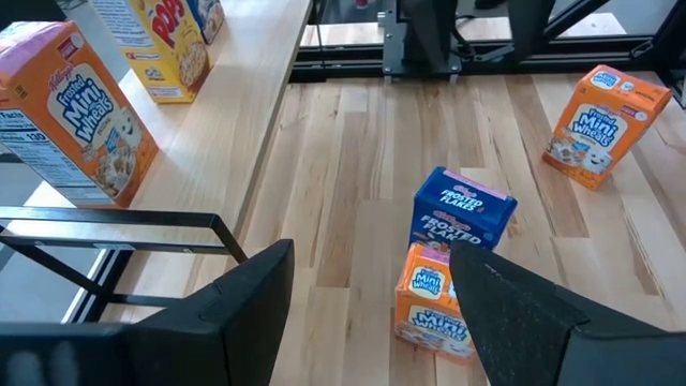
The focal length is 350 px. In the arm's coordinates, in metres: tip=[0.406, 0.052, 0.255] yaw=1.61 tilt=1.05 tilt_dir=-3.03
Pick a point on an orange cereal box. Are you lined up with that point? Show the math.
Orange cereal box: pixel (615, 106)
Spot straight below the gripper: below the picture
Gap right in the picture ≈ 0.249 m
Gap up in the picture ≈ 0.239 m
Picture right, in the arm's axes = (cos(yaw), sin(yaw)) = (cos(1.61), sin(1.61)) = (-0.039, 0.999)
Picture up, in the arm's axes = (-sin(yaw), cos(yaw)) = (-0.999, -0.039)
Move = gap right · picture right + gap up · picture up = 0.249 · (-0.039, 0.999) + 0.239 · (-0.999, -0.039) = (-0.248, 0.239) m
Target = tip + move = (0.406, 0.052) + (-0.248, 0.239) = (0.158, 0.291) m
Distance to move = √((-0.248)² + 0.239²) = 0.344 m
Lined up (within 0.02 m)? 0.344 ≥ 0.02, so no
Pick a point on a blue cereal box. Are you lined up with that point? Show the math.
Blue cereal box: pixel (463, 210)
Spot straight below the gripper: below the picture
Gap right in the picture ≈ 0.069 m
Gap up in the picture ≈ 0.114 m
Picture right, in the arm's axes = (cos(yaw), sin(yaw)) = (cos(1.61), sin(1.61)) = (-0.039, 0.999)
Picture up, in the arm's axes = (-sin(yaw), cos(yaw)) = (-0.999, -0.039)
Move = gap right · picture right + gap up · picture up = 0.069 · (-0.039, 0.999) + 0.114 · (-0.999, -0.039) = (-0.117, 0.064) m
Target = tip + move = (0.406, 0.052) + (-0.117, 0.064) = (0.289, 0.116) m
Distance to move = √((-0.117)² + 0.064²) = 0.133 m
Lined up (within 0.02 m)? 0.133 ≥ 0.02, so no
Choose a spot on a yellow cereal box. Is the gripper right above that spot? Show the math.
Yellow cereal box: pixel (153, 27)
Spot straight below the gripper: below the picture
Gap right in the picture ≈ -0.180 m
Gap up in the picture ≈ 0.249 m
Picture right, in the arm's axes = (cos(yaw), sin(yaw)) = (cos(1.61), sin(1.61)) = (-0.039, 0.999)
Picture up, in the arm's axes = (-sin(yaw), cos(yaw)) = (-0.999, -0.039)
Move = gap right · picture right + gap up · picture up = -0.180 · (-0.039, 0.999) + 0.249 · (-0.999, -0.039) = (-0.242, -0.190) m
Target = tip + move = (0.406, 0.052) + (-0.242, -0.190) = (0.164, -0.138) m
Distance to move = √((-0.242)² + (-0.190)²) = 0.308 m
Lined up (within 0.02 m)? 0.308 ≥ 0.02, so no
